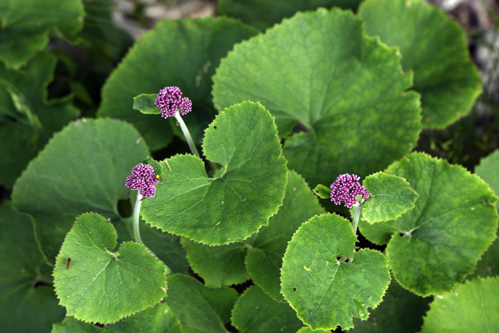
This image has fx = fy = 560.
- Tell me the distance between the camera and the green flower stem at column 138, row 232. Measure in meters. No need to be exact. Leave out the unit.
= 0.38
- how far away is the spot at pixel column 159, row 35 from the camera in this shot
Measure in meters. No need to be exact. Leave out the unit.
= 0.54
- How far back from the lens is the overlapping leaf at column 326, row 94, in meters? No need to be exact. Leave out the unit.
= 0.47
